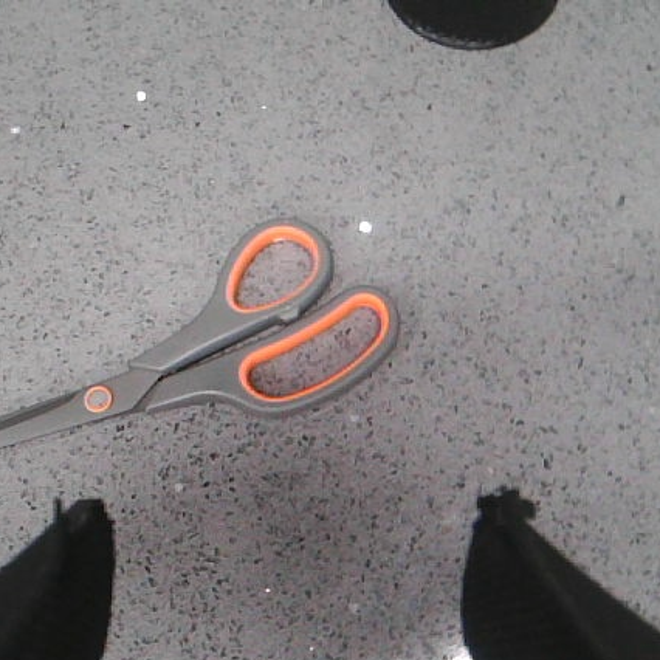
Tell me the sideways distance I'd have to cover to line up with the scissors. Centering the tool tip on the scissors calls for a sideways translation of 4.8cm left.
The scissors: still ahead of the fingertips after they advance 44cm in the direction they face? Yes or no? No
